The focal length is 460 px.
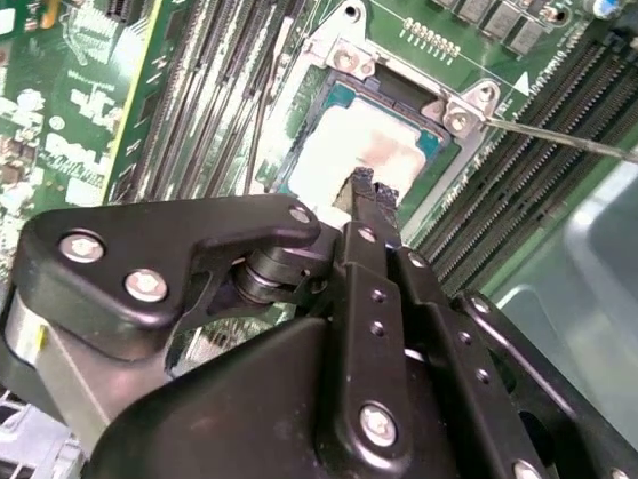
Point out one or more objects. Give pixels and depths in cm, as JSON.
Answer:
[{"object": "thin locking lever", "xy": [568, 141], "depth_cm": 12.4}]

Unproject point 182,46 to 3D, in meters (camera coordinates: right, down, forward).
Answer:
(-0.047, -0.066, 0.155)

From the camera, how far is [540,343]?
7.01 inches

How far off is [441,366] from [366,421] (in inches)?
1.17

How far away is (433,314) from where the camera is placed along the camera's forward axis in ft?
0.319

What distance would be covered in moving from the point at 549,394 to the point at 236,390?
0.231 ft

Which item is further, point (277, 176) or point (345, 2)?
point (277, 176)

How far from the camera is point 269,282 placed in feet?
0.359

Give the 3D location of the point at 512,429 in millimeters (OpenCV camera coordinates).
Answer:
(32, 31, 73)

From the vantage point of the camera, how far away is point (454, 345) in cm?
8.8

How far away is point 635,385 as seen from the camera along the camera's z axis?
0.448ft

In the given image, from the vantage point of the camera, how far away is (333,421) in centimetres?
6.1

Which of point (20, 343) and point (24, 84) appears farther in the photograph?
point (24, 84)

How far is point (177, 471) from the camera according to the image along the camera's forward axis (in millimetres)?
51

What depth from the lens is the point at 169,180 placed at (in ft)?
0.605

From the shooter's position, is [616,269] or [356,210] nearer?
[356,210]

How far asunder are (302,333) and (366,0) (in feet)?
0.385

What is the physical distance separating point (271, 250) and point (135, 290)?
0.135 ft
